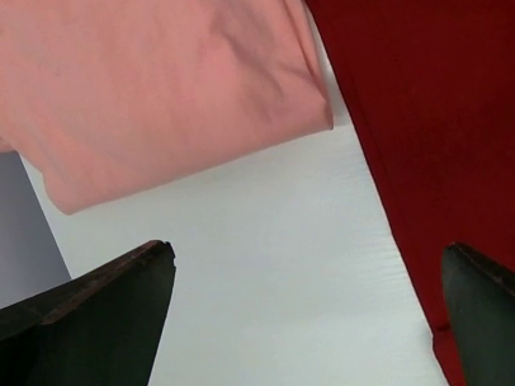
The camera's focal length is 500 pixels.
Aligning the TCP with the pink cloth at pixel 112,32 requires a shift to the left.
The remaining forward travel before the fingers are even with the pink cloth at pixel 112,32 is 0.14 meters.
